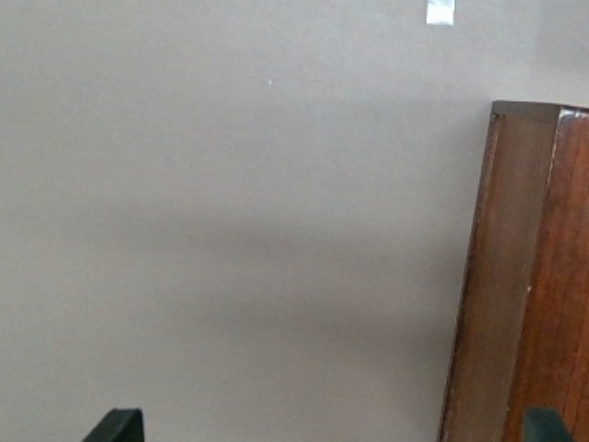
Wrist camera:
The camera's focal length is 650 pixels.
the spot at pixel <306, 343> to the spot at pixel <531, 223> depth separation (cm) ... 23.9
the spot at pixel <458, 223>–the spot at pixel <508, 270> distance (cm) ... 16.1
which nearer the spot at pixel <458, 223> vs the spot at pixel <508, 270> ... spot at pixel <508, 270>
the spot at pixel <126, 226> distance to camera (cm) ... 62.2
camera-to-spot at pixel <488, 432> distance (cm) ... 43.4
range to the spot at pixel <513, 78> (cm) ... 55.9
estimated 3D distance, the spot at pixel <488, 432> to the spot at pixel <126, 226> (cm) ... 37.0
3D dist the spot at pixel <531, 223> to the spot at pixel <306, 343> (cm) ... 29.8
